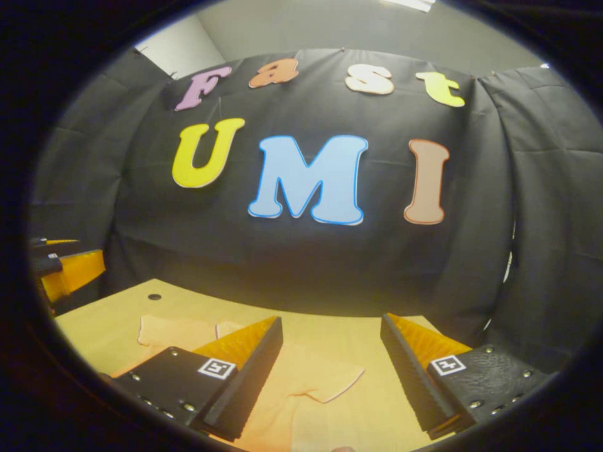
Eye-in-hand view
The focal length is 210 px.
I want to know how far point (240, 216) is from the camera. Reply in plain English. Maybe 50.8 centimetres.
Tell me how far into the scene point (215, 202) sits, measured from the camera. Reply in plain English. Point (215, 202) sits about 51.8 centimetres away.
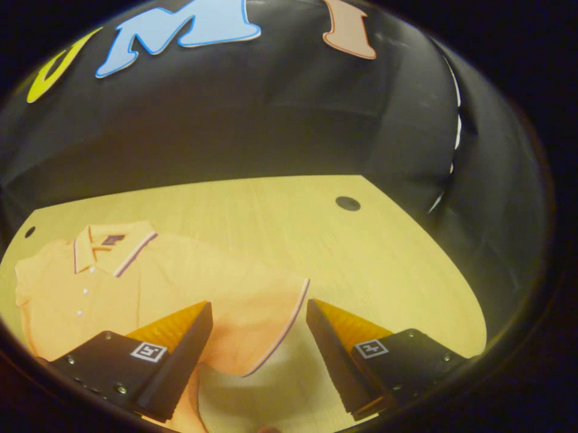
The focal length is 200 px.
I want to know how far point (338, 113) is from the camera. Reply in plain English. Maybe 36.3 centimetres.
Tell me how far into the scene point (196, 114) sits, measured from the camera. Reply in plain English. Point (196, 114) sits about 27.2 centimetres away.
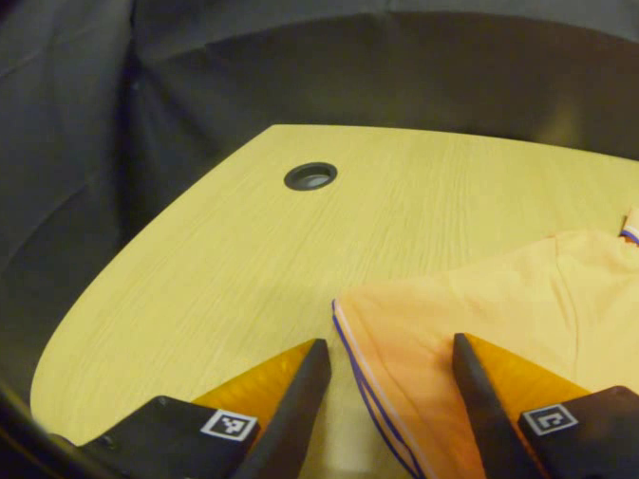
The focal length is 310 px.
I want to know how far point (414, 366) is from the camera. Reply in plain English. Maybe 13.0 centimetres.
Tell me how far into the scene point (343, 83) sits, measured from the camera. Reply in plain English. Point (343, 83) sits about 35.7 centimetres away.
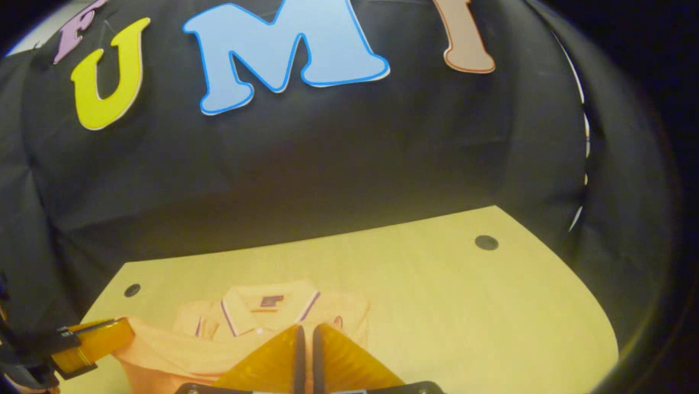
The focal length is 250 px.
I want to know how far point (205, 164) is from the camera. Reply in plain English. Maybe 41.7 centimetres.
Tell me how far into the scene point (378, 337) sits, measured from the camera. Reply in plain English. Point (378, 337) sits about 29.2 centimetres away.
